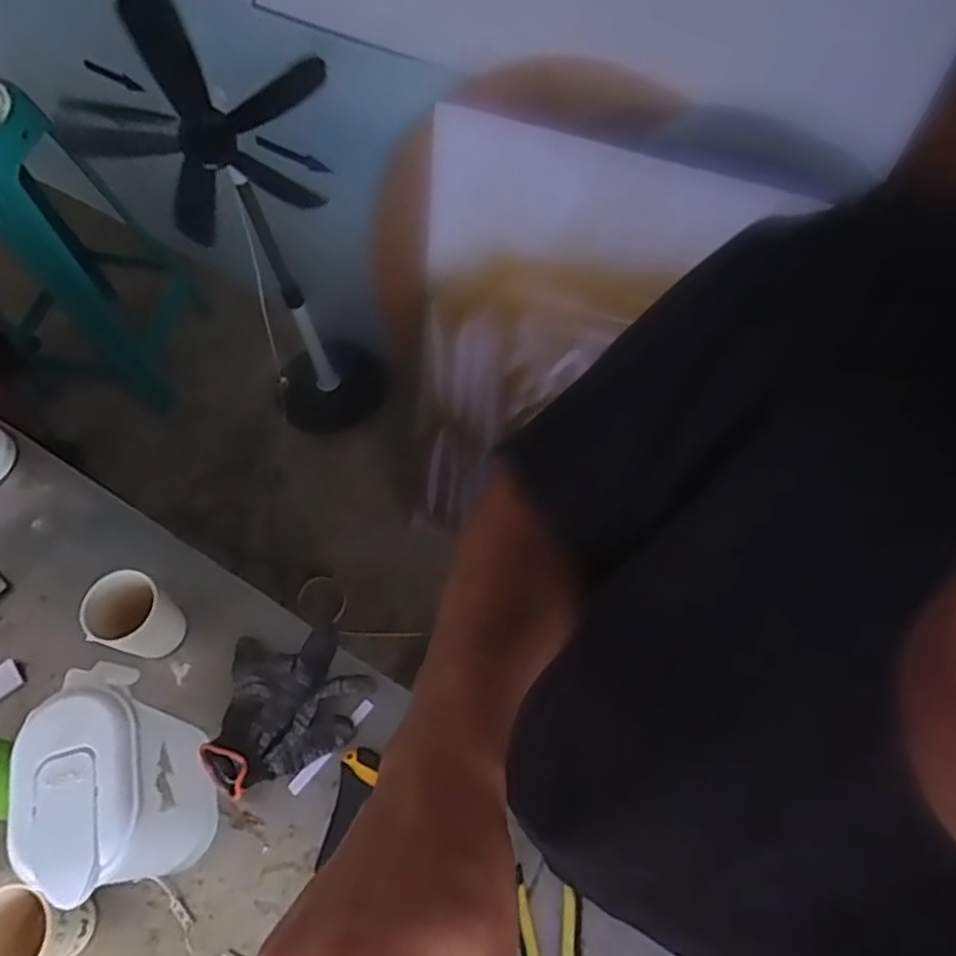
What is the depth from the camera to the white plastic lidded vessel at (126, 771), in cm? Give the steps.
Opposite edges: (71, 670), (71, 909)
Physical span across the view ≈ 21.0 cm
Apparent span = 909 - 670 = 239 px
Focal length ≈ 690 px
Depth = focal length * physical span / apparent span = 690 * 21.0 / 239 = 60.6 cm
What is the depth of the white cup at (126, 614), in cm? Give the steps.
Opposite edges: (78, 619), (186, 620)
Physical span across the view ≈ 11.0 cm
Apparent span = sqrt((186 - 78)^2 + (620 - 619)^2) = 108 px
Depth = focal length * physical span / apparent span = 690 * 11.0 / 108 = 70.3 cm
